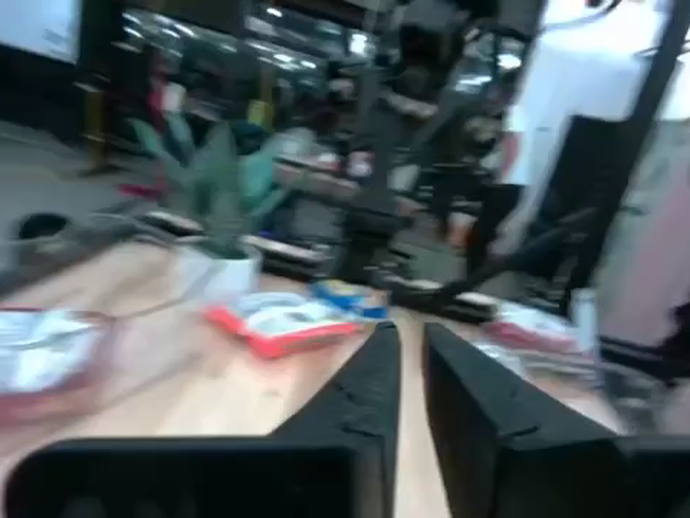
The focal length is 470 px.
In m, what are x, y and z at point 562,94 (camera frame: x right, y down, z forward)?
(1.733, -1.311, 3.605)

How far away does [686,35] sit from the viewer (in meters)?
0.660

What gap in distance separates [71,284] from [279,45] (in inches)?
147.93

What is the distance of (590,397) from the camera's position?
653mm

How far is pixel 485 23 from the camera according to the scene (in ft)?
1.467

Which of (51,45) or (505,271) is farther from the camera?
(51,45)

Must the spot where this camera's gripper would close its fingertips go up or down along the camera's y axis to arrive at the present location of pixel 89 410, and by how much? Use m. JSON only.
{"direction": "down", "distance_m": 0.108}

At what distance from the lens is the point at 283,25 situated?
12.649 ft

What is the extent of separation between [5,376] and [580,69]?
4.135 m

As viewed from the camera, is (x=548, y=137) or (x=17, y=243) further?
(x=548, y=137)

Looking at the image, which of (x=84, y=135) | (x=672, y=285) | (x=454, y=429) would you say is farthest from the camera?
(x=84, y=135)

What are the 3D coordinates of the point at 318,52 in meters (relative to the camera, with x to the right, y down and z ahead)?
(-0.218, -1.717, 3.886)

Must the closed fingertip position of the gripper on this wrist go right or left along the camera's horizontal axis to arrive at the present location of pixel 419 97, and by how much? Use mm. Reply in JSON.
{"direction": "right", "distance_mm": 57}

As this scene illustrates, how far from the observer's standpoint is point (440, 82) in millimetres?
445

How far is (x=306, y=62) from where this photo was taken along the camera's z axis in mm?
3907

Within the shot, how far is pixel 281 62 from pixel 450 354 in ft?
13.832

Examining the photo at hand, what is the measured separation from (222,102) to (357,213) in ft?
12.110

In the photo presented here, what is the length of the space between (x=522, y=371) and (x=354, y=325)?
0.840ft

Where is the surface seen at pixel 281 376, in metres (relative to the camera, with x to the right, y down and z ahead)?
(-0.072, 0.132, 0.527)

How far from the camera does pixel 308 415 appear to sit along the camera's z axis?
0.063 meters

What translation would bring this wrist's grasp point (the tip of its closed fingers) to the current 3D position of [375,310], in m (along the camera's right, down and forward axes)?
(0.030, 0.055, 0.576)

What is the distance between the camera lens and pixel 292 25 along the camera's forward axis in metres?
3.850

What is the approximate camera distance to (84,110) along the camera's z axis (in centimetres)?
420.5

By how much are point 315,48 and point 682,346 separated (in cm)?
368.7

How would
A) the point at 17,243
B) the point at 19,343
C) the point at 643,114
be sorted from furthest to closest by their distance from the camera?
the point at 643,114, the point at 17,243, the point at 19,343

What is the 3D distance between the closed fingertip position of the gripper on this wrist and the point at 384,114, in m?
0.391

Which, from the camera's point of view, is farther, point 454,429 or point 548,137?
point 548,137
